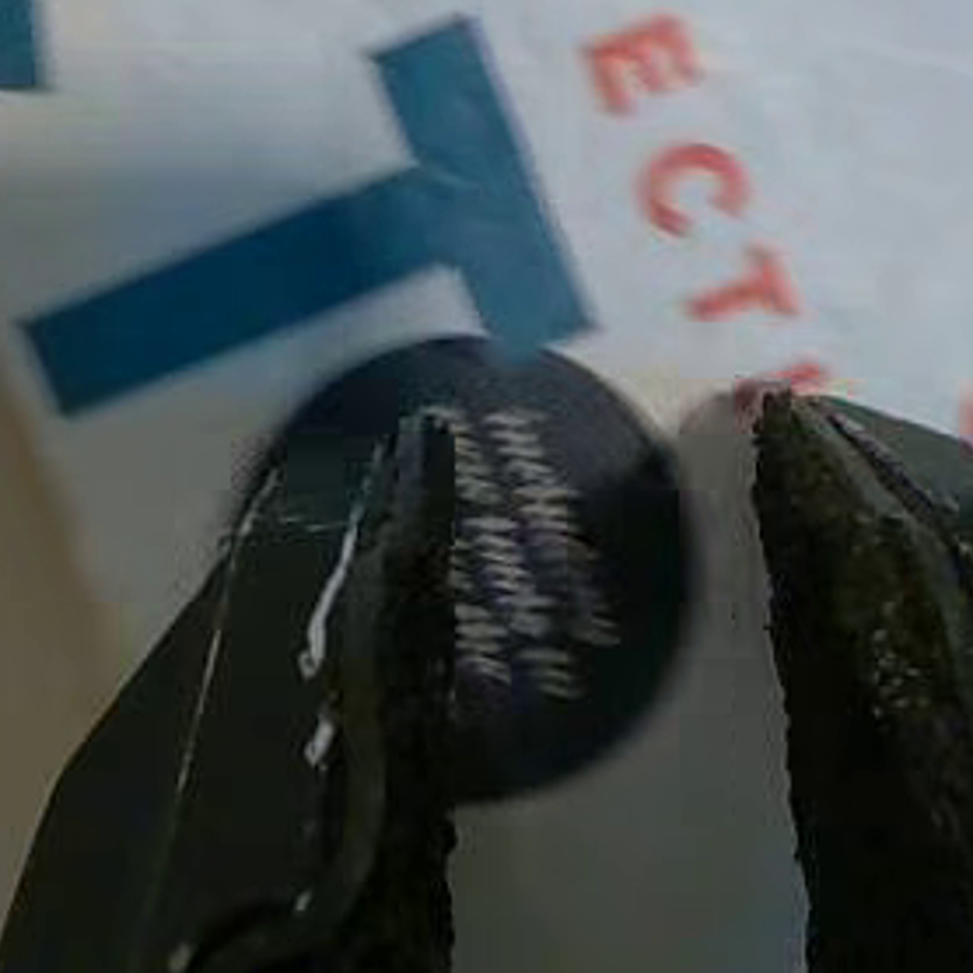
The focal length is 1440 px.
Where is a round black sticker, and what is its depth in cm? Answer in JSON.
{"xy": [568, 568], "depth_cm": 10.6}
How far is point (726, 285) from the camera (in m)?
0.108
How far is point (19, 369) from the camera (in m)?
0.107
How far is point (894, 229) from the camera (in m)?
0.108
